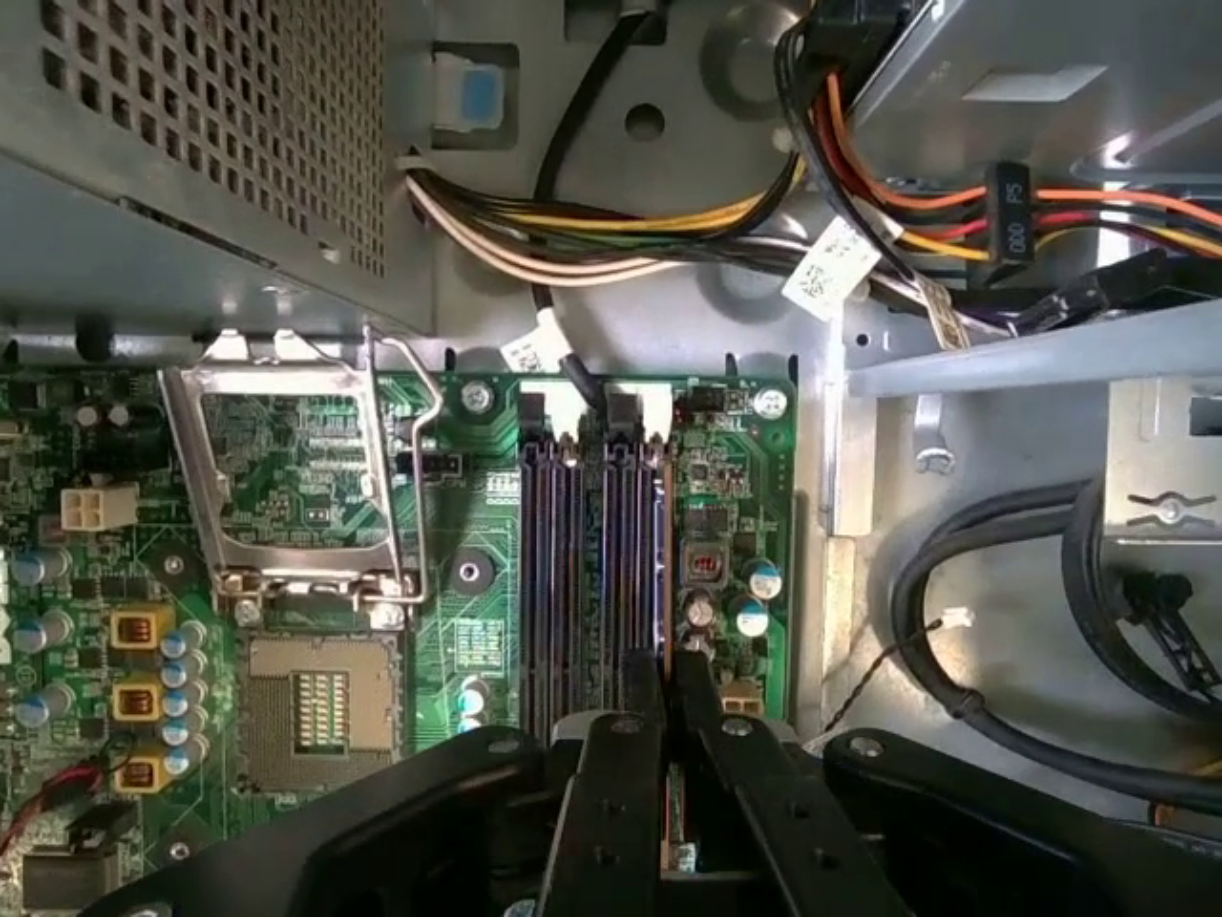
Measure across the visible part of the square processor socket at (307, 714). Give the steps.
True size ≈ 3.9 cm
Edges: (245, 714), (400, 714)
Apparent size = 400 − 245 = 155 px
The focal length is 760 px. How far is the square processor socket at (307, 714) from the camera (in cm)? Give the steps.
Depth = focal length × true size ÷ apparent size = 760 × 3.9 ÷ 155 = 19.1 cm
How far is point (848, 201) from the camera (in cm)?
14.2
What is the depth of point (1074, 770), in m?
0.189
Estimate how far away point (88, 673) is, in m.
0.189
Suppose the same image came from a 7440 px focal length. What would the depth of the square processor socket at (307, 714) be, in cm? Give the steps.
Depth = focal length × true size ÷ apparent size = 7440 × 3.9 ÷ 155 = 187.2 cm
